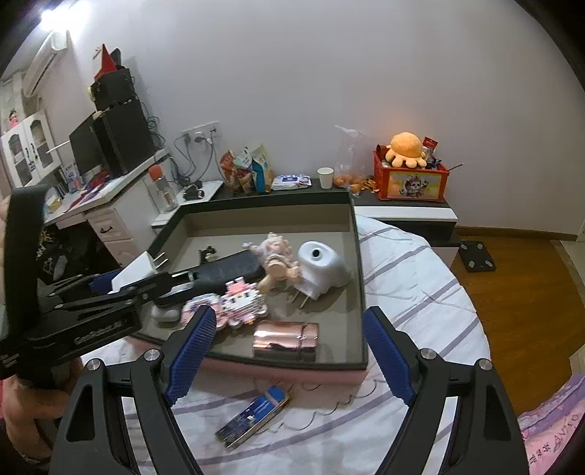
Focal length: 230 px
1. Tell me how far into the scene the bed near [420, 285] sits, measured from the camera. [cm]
23.3 cm
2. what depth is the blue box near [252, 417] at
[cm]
15.3 cm
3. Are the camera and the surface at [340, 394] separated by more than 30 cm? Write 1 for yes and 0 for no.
0
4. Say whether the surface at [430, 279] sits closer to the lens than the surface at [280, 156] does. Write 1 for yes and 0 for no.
1
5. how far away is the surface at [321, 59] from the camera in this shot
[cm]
71.5 cm
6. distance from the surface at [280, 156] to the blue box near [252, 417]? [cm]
112.2 cm
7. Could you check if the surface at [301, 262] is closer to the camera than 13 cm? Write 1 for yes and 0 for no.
0
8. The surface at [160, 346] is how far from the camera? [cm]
17.9 cm
